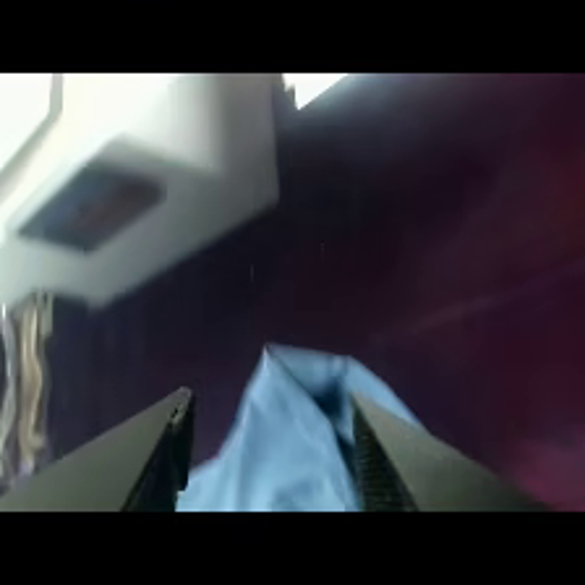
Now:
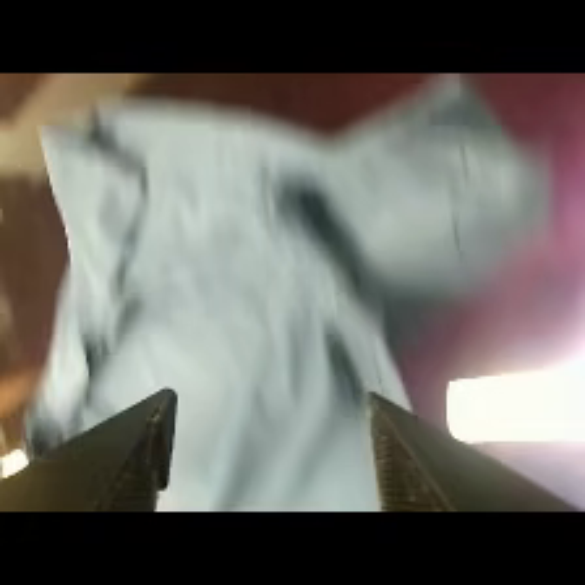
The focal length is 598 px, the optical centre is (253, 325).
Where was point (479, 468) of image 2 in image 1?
on the gripper
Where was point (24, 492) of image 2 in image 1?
on the gripper
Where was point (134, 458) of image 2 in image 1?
on the gripper
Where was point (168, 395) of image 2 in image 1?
on the gripper
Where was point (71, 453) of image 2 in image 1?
on the gripper
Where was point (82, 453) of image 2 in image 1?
on the gripper
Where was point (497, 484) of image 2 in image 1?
on the gripper
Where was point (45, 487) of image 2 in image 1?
on the gripper
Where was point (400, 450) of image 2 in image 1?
on the gripper
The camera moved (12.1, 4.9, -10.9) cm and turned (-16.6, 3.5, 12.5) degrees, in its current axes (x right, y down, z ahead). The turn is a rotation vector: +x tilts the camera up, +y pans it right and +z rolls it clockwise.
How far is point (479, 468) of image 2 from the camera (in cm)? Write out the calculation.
In image 1: it moves with the camera, so can't triangulate
Estimated depth: about 11.7 cm
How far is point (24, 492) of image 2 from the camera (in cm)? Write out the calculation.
In image 1: it moves with the camera, so can't triangulate
Estimated depth: about 10.1 cm
